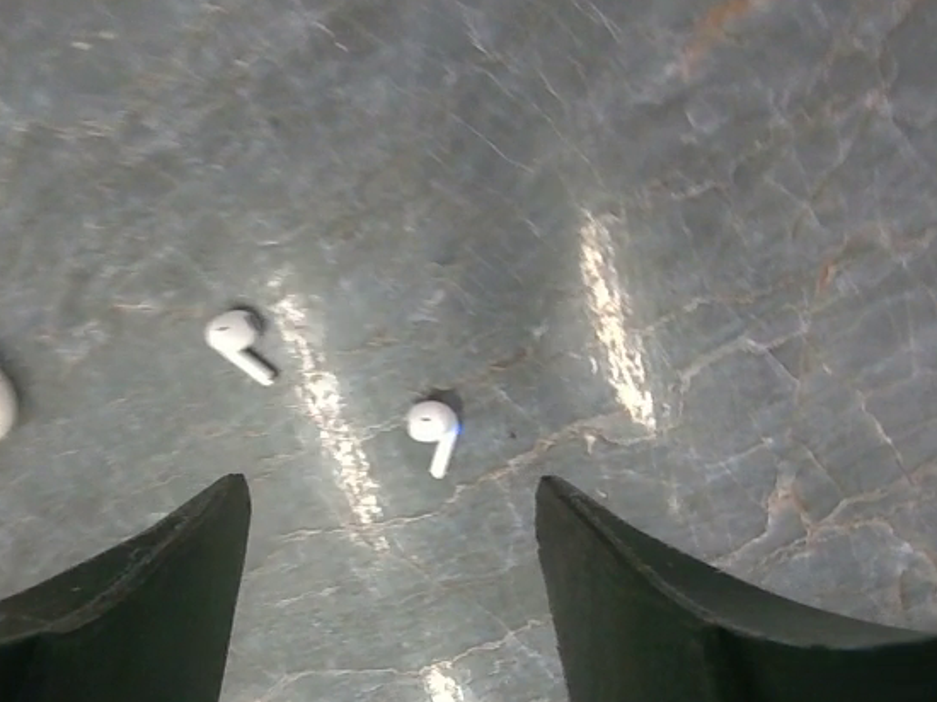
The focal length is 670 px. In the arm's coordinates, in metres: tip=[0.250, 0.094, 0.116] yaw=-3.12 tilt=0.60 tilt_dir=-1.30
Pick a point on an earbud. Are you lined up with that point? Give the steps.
Earbud: pixel (431, 421)
Where the gripper would land if lowered straight down: (442, 373)
Error right in the picture ≈ -0.002 m
Error up in the picture ≈ -0.015 m
Picture right, in the arm's axes = (cos(yaw), sin(yaw)) = (cos(-3.12), sin(-3.12)) = (-1.000, -0.022)
Picture up, in the arm's axes = (-sin(yaw), cos(yaw)) = (0.022, -1.000)
Move = error right × picture right + error up × picture up = -0.002 × (-1.000, -0.022) + (-0.015) × (0.022, -1.000) = (0.002, 0.015) m
New position = tip + move = (0.250, 0.094) + (0.002, 0.015) = (0.252, 0.109) m
Distance to move = √(0.002² + 0.015²) = 0.015 m
Lined up (within 0.02 m)? 0.015 < 0.02, so yes
